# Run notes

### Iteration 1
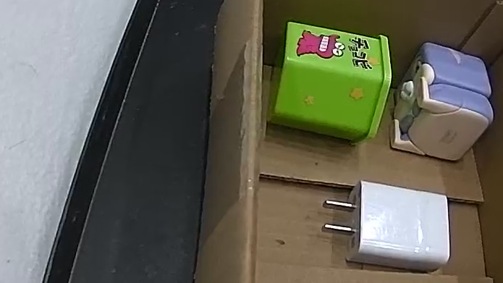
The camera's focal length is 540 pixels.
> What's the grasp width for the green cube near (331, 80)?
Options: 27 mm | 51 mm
51 mm

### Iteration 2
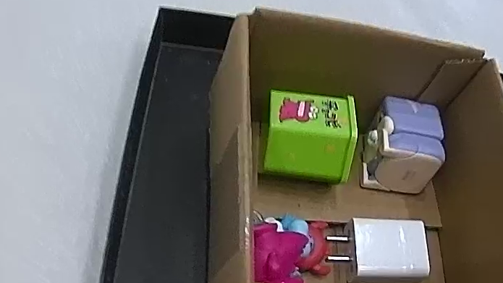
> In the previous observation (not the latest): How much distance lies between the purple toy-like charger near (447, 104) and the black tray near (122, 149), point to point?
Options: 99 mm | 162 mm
162 mm
